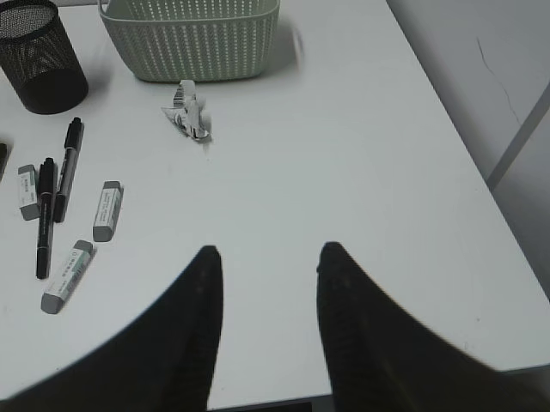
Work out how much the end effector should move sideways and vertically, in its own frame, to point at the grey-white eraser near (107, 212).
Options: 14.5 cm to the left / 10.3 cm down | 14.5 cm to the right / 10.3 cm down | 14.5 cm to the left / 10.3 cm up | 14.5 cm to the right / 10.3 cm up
14.5 cm to the left / 10.3 cm down
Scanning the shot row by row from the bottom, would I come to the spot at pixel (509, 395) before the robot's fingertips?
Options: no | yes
yes
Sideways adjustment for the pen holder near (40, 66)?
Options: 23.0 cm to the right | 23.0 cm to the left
23.0 cm to the left
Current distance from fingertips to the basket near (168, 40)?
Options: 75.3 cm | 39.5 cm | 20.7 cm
39.5 cm
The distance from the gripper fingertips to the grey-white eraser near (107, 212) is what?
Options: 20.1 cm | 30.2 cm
30.2 cm
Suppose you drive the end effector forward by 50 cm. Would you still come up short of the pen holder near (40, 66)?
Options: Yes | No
No
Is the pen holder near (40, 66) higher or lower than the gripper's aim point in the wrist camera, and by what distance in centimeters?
0.9 cm up
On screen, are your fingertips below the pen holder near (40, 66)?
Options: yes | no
yes
